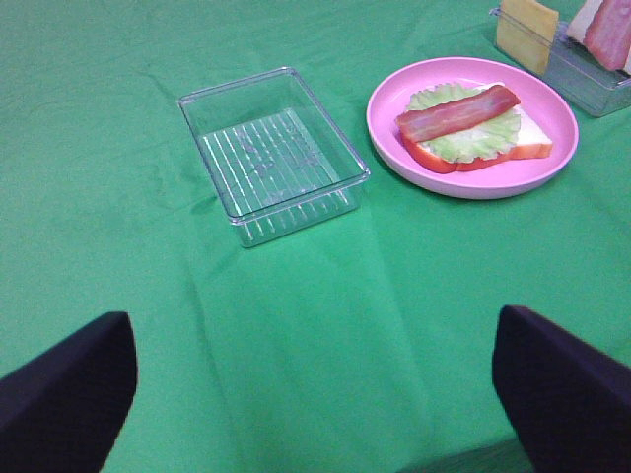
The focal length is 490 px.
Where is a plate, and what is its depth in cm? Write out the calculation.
Location: (511, 177)
Endpoints: (369, 128), (577, 128)
Apparent span = 577 - 369 = 208 px
True span ≈ 20.5 cm
Distance from the camera = focal length × true span / apparent span = 490 × 20.5 / 208 = 48.3 cm
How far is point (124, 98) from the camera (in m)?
0.596
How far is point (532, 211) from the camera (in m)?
0.459
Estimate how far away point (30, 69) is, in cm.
64.3
